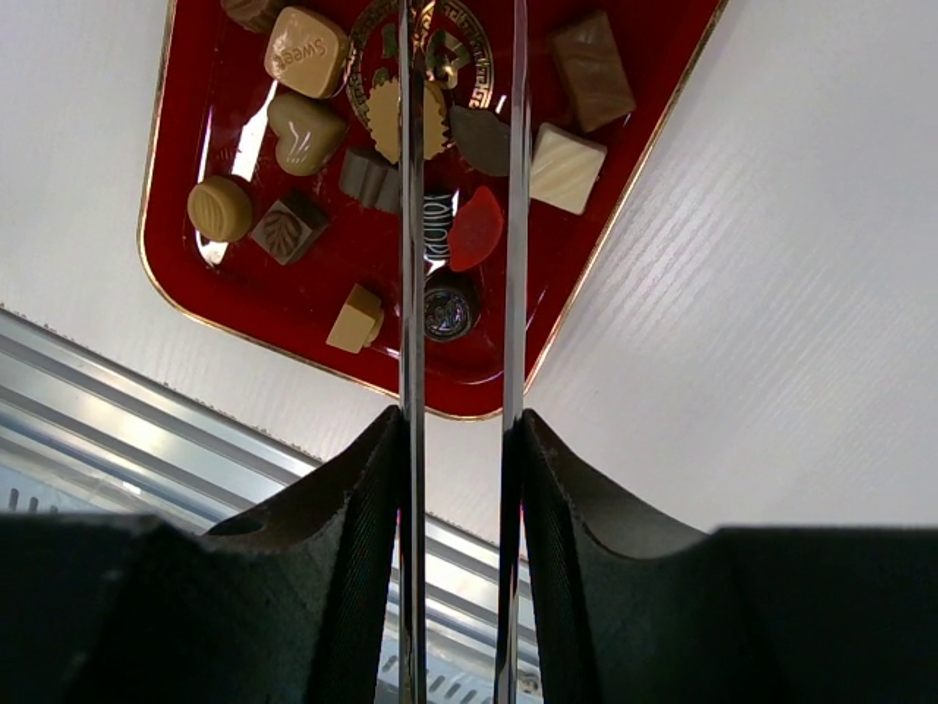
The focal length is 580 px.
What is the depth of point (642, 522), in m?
0.077
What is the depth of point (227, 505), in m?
0.303
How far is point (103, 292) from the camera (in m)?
0.259
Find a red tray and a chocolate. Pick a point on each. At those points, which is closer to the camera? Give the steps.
Red tray: at (210, 123), depth ≈ 21.9 cm
Chocolate: at (584, 50), depth ≈ 18.5 cm
Compare the depths: 18.5 < 21.9
Closer to the camera: chocolate
